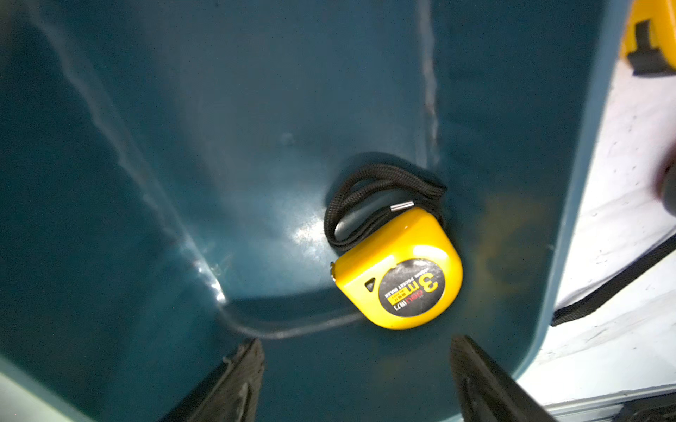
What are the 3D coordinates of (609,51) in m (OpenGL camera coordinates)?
(0.060, 0.035, -0.054)

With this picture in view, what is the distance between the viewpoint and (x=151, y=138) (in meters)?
0.100

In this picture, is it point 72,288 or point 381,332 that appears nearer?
point 72,288

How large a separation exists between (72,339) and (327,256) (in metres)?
0.099

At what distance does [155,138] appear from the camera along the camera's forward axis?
10.1 cm

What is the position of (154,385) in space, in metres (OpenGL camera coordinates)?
(-0.077, -0.065, -0.094)

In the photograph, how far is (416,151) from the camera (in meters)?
0.119

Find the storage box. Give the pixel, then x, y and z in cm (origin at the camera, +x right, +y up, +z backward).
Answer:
(182, 146), at (-7.2, 2.7, -10.4)

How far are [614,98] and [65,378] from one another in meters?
0.246

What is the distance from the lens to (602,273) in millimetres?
179

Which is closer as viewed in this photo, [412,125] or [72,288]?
[72,288]

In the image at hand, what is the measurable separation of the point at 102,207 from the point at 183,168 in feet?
0.100

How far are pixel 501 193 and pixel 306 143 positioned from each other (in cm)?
8.5

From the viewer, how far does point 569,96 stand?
6.3 centimetres

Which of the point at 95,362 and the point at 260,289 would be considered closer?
the point at 95,362

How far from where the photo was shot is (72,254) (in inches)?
3.09

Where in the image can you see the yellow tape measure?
[399,270]

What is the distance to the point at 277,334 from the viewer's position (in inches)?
6.01

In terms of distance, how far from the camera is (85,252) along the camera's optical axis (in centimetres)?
8.2
